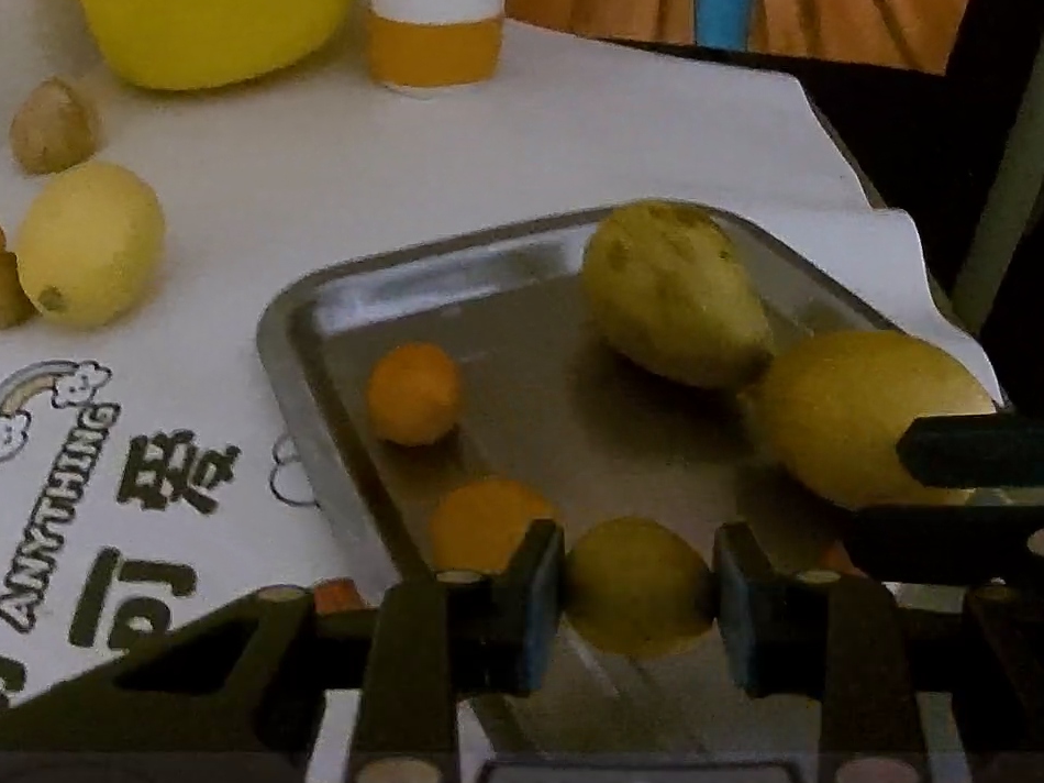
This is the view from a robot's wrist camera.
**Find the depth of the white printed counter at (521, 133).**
0.411 m

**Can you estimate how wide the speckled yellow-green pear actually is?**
0.050 m

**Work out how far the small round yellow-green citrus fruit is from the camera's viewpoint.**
0.134 m

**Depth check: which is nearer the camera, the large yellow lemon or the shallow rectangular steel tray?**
the large yellow lemon

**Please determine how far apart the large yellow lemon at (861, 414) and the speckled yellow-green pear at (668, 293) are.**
0.071 m

